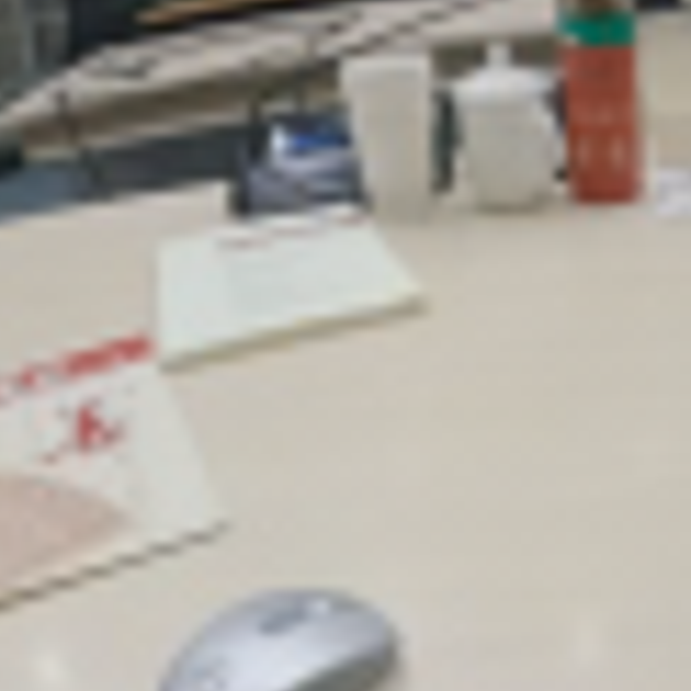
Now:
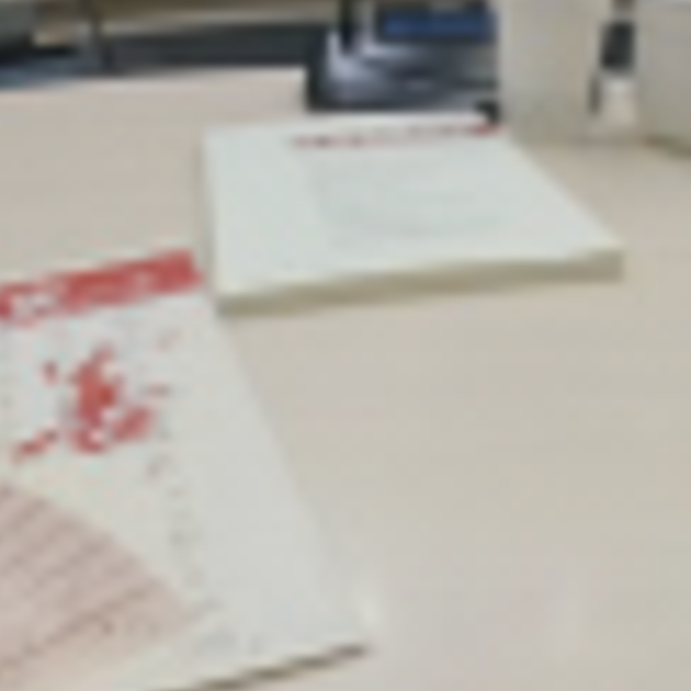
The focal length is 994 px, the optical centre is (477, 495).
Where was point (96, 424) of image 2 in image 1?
[88, 439]
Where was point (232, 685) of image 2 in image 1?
[160, 553]
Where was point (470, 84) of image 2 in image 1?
[350, 182]
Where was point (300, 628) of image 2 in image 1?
[196, 522]
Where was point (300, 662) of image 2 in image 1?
[195, 538]
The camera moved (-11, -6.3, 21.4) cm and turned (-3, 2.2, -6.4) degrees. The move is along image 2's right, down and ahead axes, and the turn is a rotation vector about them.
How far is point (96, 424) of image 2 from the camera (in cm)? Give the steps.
Same point in image 1: (88, 439)
Lens distortion: too large to triangulate
Estimated depth ≈ 33.6 cm
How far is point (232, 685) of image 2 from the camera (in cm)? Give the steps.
Same point in image 1: (160, 553)
Lens distortion: too large to triangulate
Estimated depth ≈ 24.8 cm
